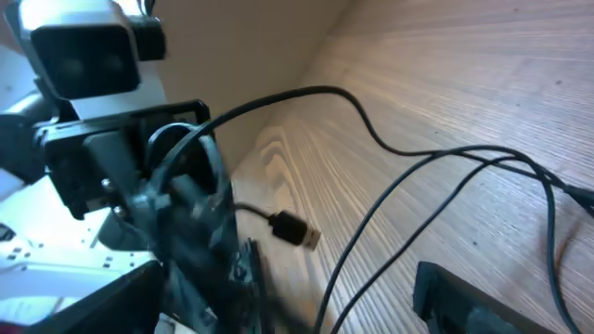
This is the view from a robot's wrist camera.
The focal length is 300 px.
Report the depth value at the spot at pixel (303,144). 24.9in
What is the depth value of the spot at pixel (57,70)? 5.5in
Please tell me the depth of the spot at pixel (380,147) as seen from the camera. 16.7in
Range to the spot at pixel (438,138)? 13.7in
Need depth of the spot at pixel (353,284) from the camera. 13.8in
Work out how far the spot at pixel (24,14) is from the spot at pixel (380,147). 15.0in
